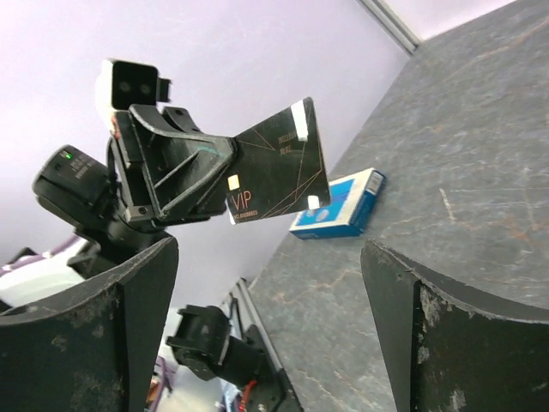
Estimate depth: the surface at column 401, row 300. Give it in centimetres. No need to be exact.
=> 10 cm
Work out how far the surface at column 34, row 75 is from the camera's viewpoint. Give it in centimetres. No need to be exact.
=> 65 cm
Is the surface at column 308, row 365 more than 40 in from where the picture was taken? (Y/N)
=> N
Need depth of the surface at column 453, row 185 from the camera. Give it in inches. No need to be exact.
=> 17 in
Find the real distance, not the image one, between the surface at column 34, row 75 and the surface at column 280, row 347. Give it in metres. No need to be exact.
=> 0.68 m
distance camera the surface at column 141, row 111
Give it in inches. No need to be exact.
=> 11 in
